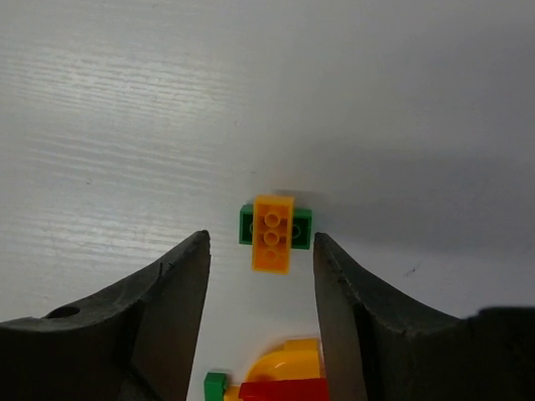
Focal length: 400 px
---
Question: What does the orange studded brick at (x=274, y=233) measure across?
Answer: 1.6 centimeters

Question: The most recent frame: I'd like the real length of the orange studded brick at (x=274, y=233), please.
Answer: 3.3 centimeters

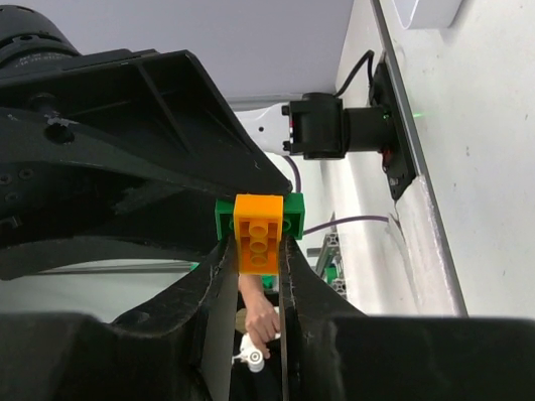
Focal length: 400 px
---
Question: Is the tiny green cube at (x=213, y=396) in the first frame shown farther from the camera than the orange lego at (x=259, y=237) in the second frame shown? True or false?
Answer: True

